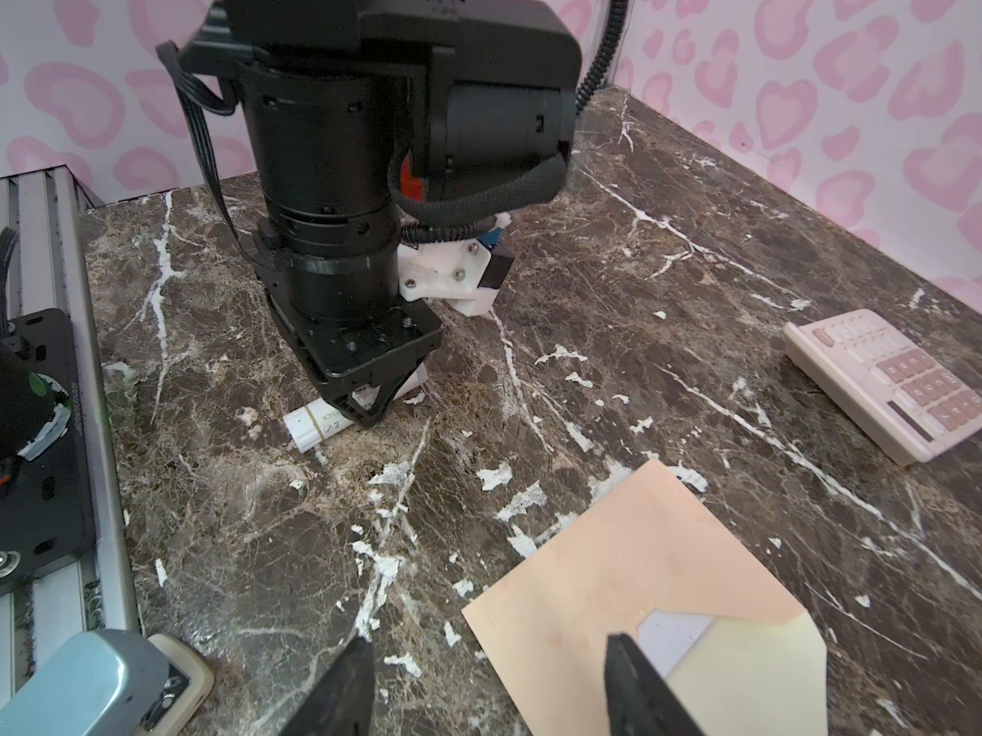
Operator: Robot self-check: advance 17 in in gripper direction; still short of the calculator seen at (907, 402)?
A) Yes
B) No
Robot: B
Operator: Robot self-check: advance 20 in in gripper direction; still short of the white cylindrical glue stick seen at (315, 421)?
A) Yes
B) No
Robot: B
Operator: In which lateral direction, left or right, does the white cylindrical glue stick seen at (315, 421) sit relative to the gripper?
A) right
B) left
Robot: B
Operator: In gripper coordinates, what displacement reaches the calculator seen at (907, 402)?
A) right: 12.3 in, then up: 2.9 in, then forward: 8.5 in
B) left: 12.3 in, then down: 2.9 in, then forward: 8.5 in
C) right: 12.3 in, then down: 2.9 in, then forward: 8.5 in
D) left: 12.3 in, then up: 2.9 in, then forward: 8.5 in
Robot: C
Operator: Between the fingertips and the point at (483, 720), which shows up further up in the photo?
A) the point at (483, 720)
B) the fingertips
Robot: B
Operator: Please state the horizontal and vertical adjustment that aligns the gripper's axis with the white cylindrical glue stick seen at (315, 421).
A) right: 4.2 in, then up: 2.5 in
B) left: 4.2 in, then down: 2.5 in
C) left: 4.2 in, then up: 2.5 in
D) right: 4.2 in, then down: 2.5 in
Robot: B
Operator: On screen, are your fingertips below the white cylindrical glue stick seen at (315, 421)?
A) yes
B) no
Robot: A
